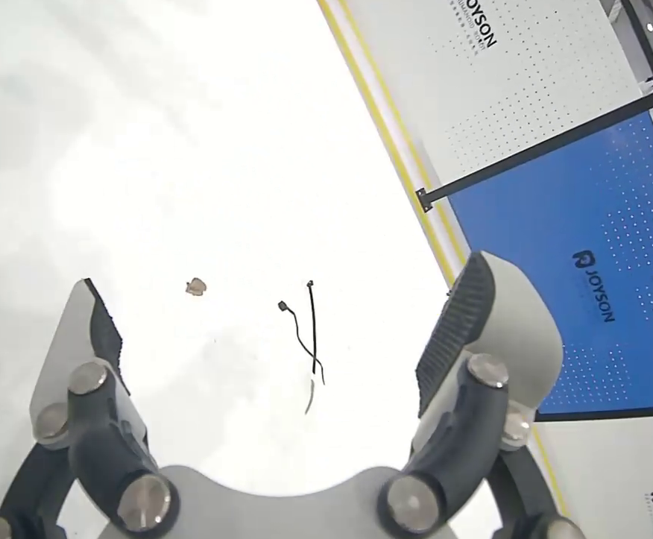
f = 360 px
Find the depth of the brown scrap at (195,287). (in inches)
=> 8.5 inches
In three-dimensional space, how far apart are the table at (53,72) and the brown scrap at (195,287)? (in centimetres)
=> 14.4 centimetres
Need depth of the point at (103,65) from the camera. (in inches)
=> 7.9 inches
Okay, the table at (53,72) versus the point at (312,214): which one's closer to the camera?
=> the table at (53,72)
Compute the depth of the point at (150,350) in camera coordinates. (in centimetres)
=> 18.8 centimetres
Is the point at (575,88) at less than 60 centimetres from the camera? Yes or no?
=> no
